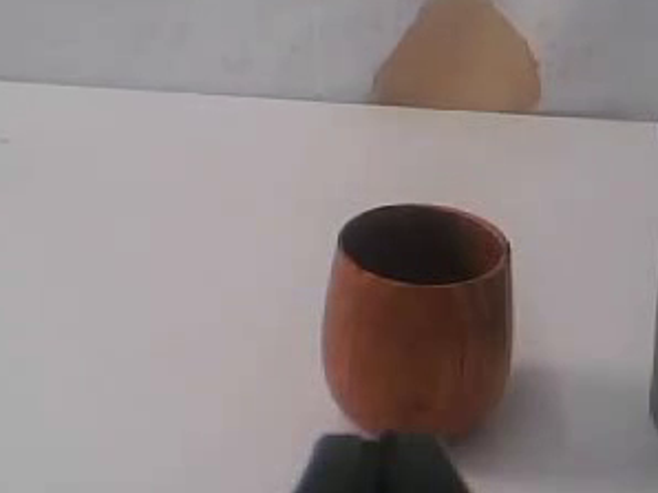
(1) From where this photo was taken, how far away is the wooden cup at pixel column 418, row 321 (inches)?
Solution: 14.8 in
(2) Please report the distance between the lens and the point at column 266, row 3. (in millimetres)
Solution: 690 mm
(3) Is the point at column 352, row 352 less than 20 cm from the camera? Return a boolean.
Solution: false
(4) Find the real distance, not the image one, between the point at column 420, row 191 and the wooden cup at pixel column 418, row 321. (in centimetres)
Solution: 24.4 cm
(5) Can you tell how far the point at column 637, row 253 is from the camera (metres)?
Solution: 0.554 m
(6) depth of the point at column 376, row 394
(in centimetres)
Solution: 39.6 cm
